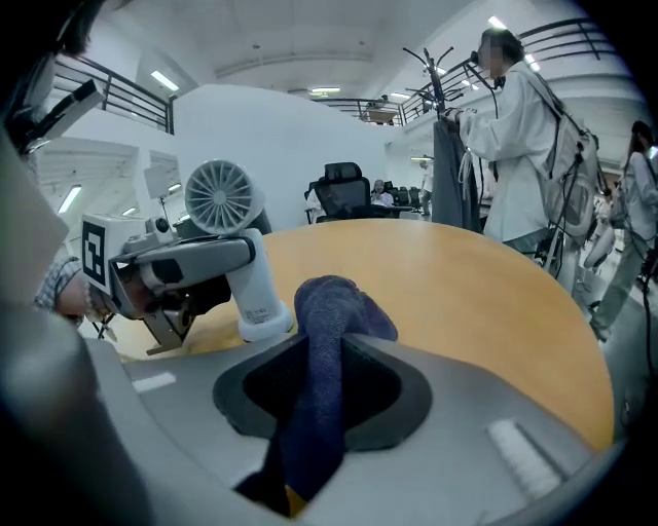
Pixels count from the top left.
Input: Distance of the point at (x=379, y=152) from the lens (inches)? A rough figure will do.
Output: 94 in.
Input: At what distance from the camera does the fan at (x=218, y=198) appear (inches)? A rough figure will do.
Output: 4 in.
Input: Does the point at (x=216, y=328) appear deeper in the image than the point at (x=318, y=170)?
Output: Nope.
